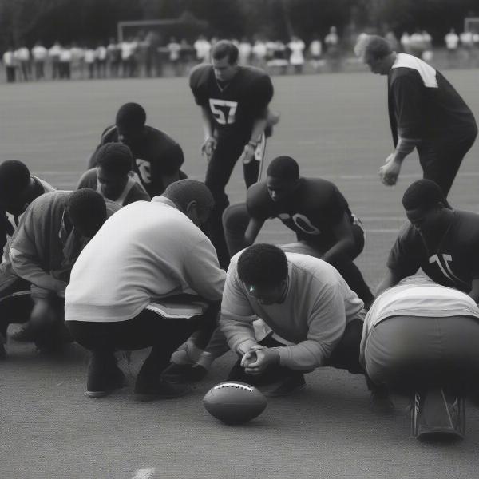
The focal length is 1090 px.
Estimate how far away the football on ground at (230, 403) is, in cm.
594.9
